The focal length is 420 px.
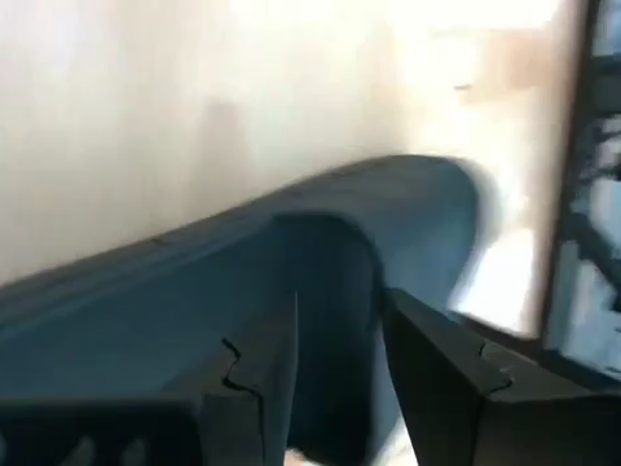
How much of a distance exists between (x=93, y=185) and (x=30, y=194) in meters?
0.022

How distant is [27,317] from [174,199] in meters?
0.074

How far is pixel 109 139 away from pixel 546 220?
0.483 m

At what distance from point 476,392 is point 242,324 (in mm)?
141

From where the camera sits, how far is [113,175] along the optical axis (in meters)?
0.168

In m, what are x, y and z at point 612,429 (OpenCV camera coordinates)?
(0.027, 0.018, 0.038)

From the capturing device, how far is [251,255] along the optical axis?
186mm

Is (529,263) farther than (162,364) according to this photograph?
Yes

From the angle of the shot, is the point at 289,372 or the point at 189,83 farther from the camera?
the point at 189,83

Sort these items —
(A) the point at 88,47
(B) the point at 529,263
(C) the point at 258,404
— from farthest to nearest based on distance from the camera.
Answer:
(B) the point at 529,263, (A) the point at 88,47, (C) the point at 258,404

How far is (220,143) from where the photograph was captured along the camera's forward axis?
19.5 cm

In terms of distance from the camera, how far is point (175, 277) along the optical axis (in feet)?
0.551

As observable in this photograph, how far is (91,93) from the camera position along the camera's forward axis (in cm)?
15.6

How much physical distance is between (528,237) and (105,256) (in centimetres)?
44.7

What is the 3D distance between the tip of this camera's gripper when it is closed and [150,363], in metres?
0.096

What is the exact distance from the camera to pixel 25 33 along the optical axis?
13.8 centimetres

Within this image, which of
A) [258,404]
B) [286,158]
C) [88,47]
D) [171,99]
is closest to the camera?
[258,404]

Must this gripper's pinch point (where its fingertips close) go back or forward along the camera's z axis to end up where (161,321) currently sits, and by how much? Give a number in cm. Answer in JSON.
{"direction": "forward", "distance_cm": 5.7}

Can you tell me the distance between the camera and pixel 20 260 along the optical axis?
0.152m

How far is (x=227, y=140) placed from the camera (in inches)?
7.75

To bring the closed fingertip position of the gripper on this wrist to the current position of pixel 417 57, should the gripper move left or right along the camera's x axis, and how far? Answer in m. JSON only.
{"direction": "right", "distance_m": 0.060}

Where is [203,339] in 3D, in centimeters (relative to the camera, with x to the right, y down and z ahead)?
(-4.6, 4.6, 17.8)

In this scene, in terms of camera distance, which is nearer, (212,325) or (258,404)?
(258,404)

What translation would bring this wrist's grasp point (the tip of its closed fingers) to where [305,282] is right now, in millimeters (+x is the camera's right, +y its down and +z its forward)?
(-11, 1, 73)

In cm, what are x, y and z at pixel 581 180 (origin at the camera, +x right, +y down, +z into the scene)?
(31.1, -6.0, 48.1)

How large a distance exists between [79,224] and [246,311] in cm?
7.8

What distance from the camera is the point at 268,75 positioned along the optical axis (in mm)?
202
